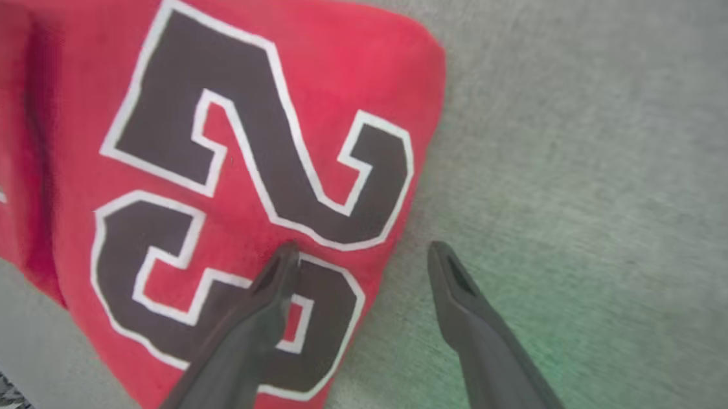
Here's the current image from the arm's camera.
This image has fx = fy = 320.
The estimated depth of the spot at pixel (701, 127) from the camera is 0.097 m.
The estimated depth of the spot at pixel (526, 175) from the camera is 0.104 m.
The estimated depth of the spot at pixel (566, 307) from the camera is 0.100 m.
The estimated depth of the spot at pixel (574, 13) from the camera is 0.107 m.
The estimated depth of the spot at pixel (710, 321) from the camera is 0.093 m.
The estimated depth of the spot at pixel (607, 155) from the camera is 0.101 m.
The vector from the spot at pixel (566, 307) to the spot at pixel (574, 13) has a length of 0.098 m.
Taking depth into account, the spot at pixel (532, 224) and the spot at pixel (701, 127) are 0.060 m apart.
